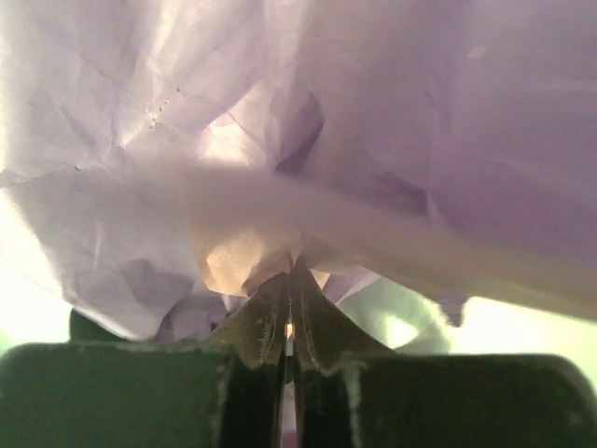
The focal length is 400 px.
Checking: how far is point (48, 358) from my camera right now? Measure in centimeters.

3.3

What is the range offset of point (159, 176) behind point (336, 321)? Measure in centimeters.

13.2

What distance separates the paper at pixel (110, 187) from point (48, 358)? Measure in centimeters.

23.2

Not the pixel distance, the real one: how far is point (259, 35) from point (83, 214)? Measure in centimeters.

17.1

